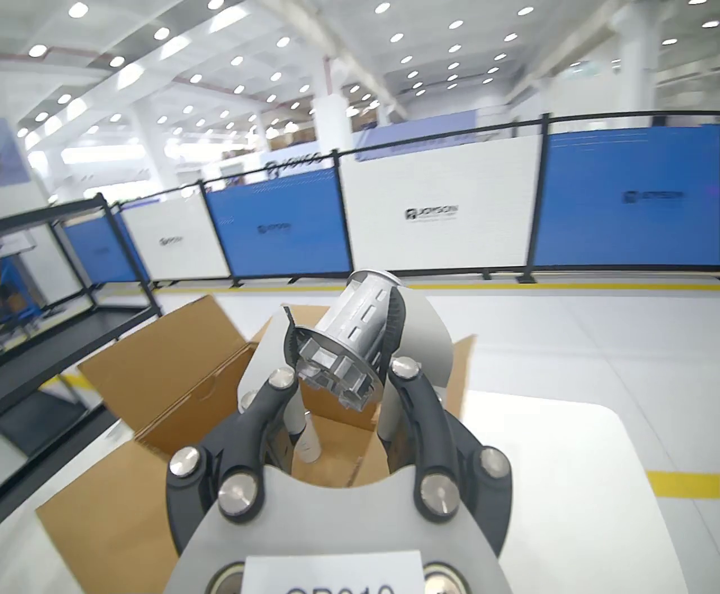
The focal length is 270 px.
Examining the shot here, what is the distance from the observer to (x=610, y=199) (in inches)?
70.26

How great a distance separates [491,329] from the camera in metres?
1.669

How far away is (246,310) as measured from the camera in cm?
249.2

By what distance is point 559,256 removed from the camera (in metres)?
2.050

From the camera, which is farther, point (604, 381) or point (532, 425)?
point (604, 381)

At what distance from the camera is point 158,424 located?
13.85 inches

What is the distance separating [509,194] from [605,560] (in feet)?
7.266

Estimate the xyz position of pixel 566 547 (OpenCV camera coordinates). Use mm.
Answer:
(262, 294, 302)

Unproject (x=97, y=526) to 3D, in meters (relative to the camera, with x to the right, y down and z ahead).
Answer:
(-0.249, 0.222, 0.253)

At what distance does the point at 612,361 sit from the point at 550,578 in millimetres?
1478

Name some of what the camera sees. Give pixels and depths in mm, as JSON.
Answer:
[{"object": "fence", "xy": [439, 218], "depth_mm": 2205}]

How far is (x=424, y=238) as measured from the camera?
7.585 feet

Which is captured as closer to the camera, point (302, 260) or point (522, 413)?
point (522, 413)

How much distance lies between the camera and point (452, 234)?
7.323 ft

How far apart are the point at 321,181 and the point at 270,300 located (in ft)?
3.862

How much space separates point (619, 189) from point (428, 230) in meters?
1.353

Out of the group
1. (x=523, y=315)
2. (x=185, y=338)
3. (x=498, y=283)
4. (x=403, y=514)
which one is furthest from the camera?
(x=498, y=283)

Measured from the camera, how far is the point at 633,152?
1.623m
